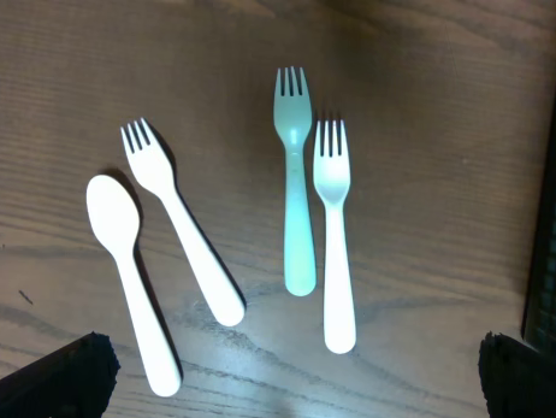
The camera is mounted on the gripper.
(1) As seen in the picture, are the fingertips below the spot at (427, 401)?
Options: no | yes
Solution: no
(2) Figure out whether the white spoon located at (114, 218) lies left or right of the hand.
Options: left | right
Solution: left
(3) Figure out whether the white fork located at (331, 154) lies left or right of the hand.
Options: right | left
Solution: right
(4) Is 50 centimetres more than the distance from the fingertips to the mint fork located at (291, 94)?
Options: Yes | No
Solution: Yes
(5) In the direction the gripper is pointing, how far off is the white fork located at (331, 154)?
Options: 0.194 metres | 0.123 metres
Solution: 0.194 metres
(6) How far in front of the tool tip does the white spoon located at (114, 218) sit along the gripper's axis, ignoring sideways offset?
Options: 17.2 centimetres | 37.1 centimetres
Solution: 17.2 centimetres
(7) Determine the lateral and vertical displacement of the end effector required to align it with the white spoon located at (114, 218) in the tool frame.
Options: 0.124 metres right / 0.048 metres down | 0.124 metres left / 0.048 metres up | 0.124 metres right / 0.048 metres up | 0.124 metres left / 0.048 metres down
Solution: 0.124 metres left / 0.048 metres down
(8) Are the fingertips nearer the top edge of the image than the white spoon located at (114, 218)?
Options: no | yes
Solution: no
